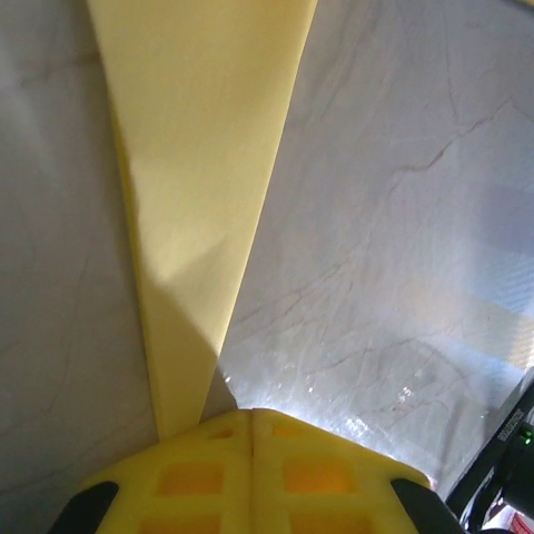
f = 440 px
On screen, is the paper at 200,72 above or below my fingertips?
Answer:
above
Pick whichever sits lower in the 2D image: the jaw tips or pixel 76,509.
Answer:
pixel 76,509
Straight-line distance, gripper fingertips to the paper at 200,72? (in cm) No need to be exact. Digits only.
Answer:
7
